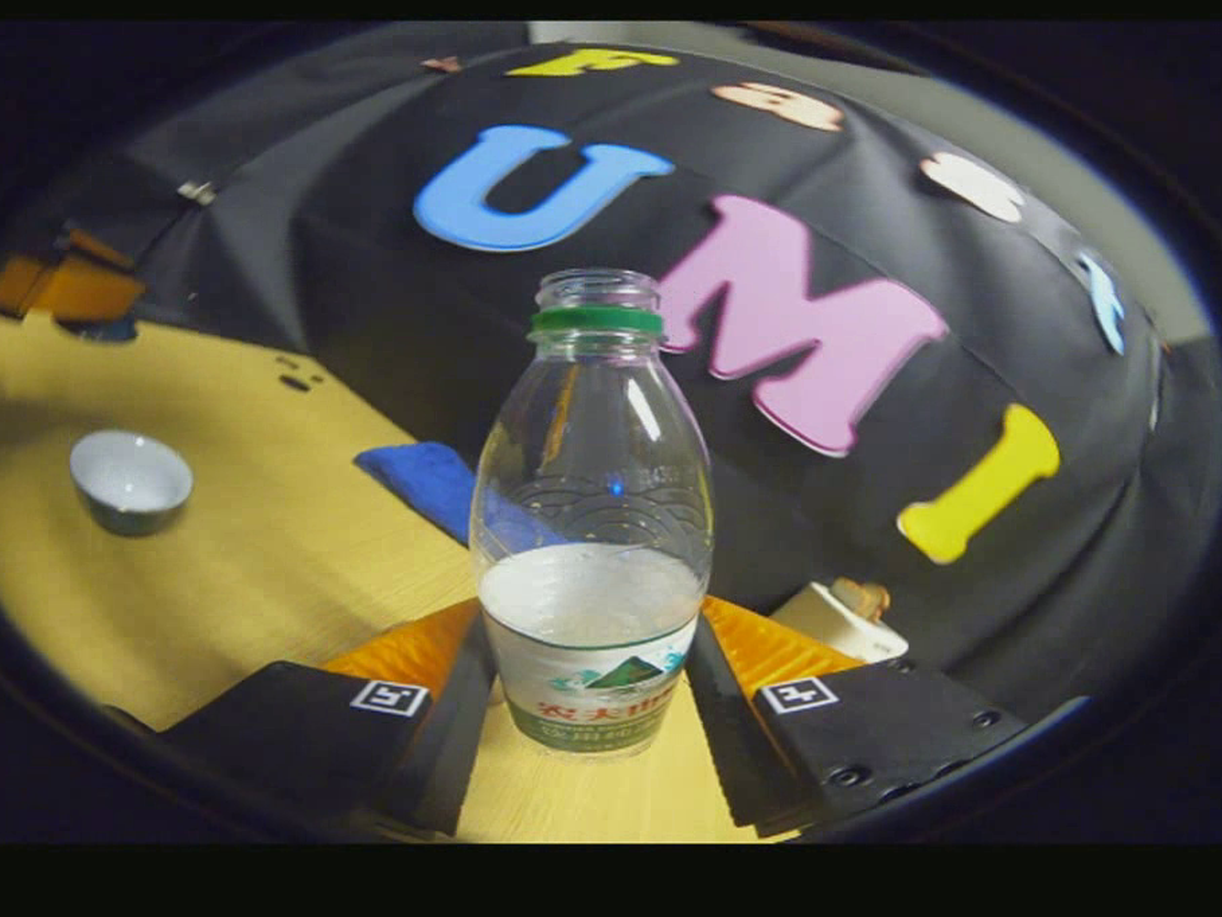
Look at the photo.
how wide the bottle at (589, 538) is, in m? Somewhere near 0.060 meters.
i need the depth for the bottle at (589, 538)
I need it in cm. The depth is 9.7 centimeters.
